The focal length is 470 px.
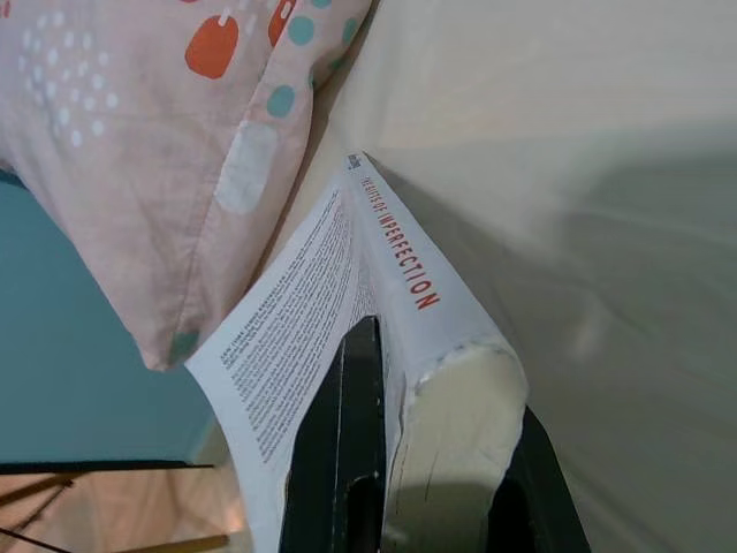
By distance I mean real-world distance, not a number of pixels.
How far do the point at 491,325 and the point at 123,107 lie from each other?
0.760 feet

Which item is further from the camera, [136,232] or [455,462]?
[136,232]

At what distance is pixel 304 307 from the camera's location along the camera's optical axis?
0.634 ft

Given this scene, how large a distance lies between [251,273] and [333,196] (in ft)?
0.38

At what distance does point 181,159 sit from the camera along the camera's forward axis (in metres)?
0.24

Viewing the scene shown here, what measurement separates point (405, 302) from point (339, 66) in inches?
10.00

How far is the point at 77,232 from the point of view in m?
0.27

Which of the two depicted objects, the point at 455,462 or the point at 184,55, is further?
the point at 184,55

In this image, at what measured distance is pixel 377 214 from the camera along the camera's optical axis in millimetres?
120

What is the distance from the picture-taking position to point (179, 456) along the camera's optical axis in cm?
91.2

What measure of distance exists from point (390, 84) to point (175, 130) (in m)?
0.12

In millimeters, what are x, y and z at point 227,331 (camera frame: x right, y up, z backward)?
(-69, -30, -225)

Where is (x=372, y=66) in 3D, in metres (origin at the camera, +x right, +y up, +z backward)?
(0.002, 0.116, -0.266)

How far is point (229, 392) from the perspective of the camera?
0.20 m

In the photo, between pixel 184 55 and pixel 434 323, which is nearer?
pixel 434 323

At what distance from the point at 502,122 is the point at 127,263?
22.4cm

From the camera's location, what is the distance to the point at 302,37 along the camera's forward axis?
9.92 inches

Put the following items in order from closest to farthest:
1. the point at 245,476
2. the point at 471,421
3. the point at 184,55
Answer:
1. the point at 471,421
2. the point at 245,476
3. the point at 184,55

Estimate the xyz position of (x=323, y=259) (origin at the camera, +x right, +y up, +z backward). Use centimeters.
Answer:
(-2.0, 0.4, -20.2)

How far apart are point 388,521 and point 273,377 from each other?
0.13 metres

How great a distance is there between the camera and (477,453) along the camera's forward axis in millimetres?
62

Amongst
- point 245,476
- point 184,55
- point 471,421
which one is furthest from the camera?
point 184,55

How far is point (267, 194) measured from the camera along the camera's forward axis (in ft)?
0.93
